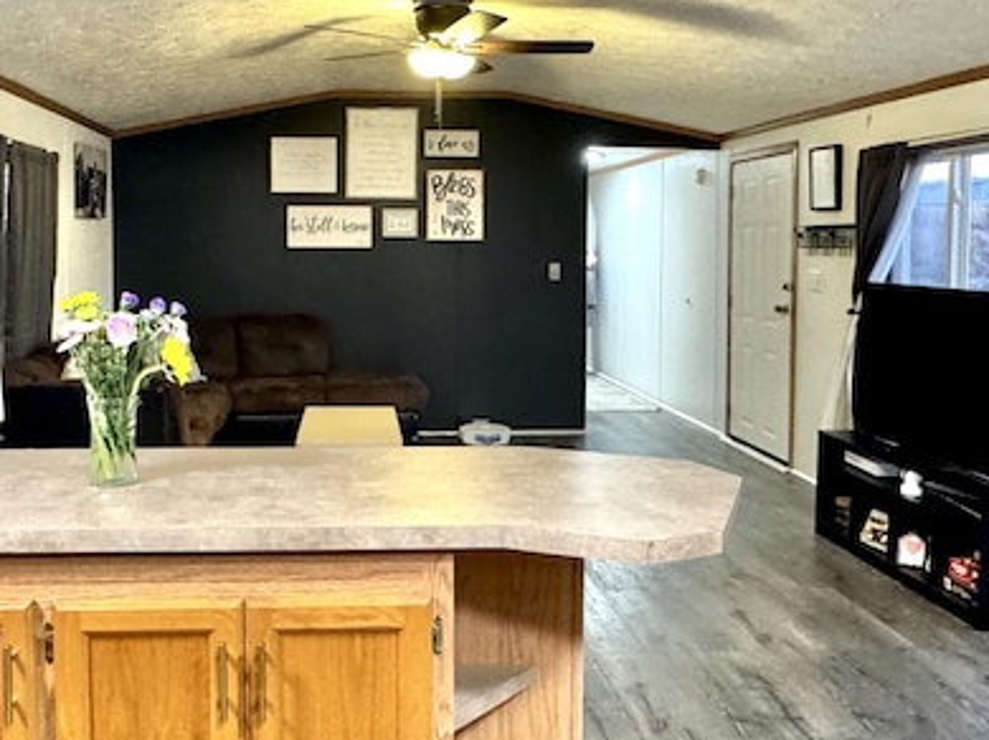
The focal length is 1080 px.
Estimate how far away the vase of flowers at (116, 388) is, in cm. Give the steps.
Edge pixels: (129, 292), (129, 483)
Actual size: about 36.6 cm
Size in the image = 483 - 292 = 191 px
Depth = focal length * actual size / size in the image = 1080 * 36.6 / 191 = 207.0 cm
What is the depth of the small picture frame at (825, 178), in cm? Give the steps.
Edge pixels: (825, 145), (825, 211)
Actual size: about 36.8 cm
Size in the image = 211 - 145 = 66 px
Depth = focal length * actual size / size in the image = 1080 * 36.8 / 66 = 602.2 cm
